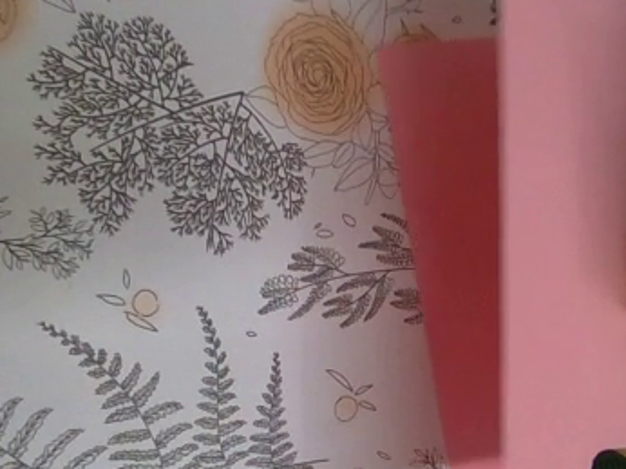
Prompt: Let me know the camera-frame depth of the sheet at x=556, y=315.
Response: 19.2 cm.

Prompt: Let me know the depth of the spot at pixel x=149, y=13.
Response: 19.2 cm.

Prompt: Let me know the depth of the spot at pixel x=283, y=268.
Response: 21.1 cm.

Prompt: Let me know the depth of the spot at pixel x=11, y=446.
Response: 16.4 cm.

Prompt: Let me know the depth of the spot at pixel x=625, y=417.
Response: 20.6 cm.

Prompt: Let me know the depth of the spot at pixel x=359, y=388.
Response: 22.4 cm.

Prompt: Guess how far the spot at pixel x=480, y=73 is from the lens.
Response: 26.3 cm.

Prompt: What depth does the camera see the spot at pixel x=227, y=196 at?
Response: 20.2 cm.

